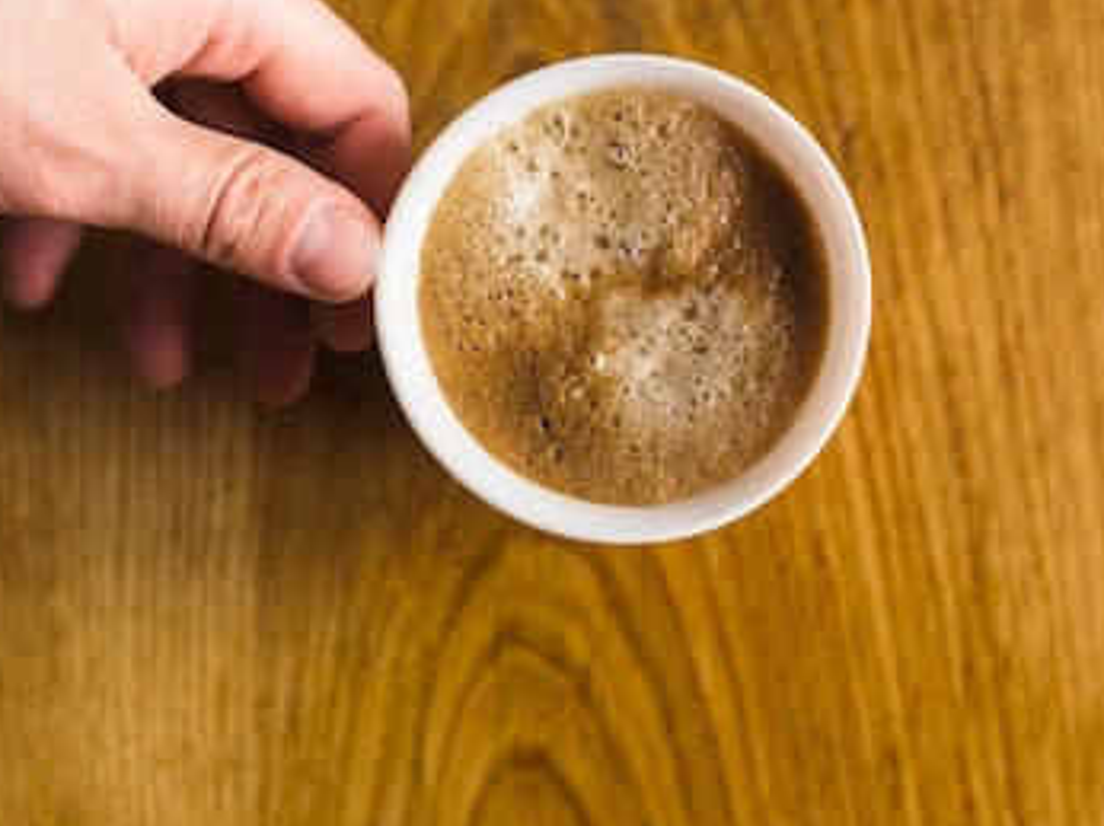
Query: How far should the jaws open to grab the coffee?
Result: 7.0 centimetres
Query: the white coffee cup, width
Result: 8.1 centimetres
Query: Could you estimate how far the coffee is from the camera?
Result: 41.8 centimetres
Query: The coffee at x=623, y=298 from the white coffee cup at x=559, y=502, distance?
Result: 3.6 centimetres
